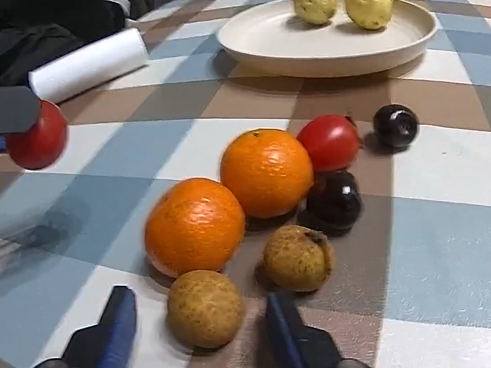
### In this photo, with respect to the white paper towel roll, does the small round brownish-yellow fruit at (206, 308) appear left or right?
right

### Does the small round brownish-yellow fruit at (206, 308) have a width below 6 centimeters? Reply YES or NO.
YES.

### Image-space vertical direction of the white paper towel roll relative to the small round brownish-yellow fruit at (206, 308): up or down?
up

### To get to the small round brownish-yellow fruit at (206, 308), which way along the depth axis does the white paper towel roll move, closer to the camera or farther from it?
closer

